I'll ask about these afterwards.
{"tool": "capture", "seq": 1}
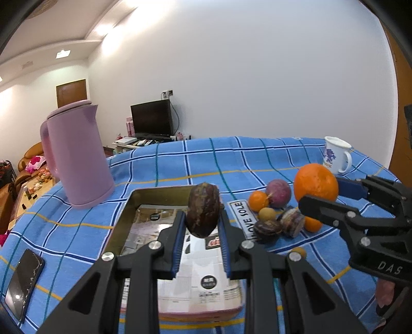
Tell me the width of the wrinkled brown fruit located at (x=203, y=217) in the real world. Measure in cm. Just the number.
2.2

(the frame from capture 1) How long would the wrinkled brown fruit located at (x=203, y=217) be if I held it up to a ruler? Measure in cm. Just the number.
3.9

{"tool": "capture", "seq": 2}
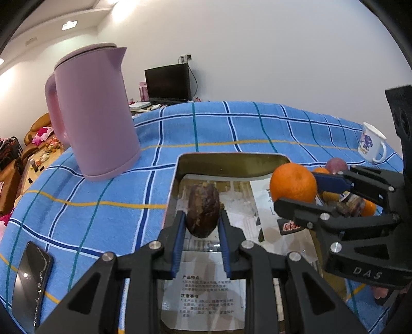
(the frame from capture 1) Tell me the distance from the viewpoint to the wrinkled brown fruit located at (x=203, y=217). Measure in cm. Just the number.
9.8

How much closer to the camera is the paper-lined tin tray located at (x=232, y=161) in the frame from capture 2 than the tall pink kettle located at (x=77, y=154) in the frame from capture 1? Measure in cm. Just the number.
3.8

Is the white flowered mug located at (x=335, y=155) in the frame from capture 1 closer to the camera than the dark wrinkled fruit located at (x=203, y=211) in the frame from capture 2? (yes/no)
no

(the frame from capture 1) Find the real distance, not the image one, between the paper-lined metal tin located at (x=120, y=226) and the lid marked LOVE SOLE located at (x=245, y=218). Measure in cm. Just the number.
19.5

